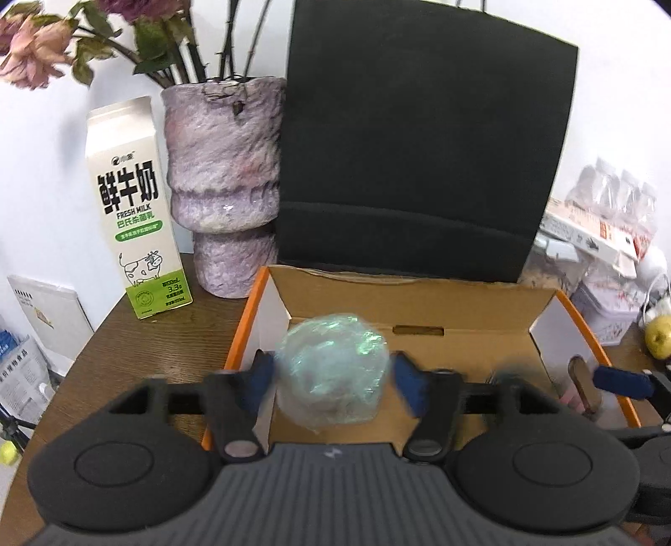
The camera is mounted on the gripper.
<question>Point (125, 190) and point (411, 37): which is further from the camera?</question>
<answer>Point (125, 190).</answer>
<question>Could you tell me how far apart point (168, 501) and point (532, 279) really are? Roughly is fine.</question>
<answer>0.37m.</answer>
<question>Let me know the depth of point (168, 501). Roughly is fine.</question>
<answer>0.04m.</answer>
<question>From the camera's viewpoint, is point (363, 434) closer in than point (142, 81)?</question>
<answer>Yes.</answer>
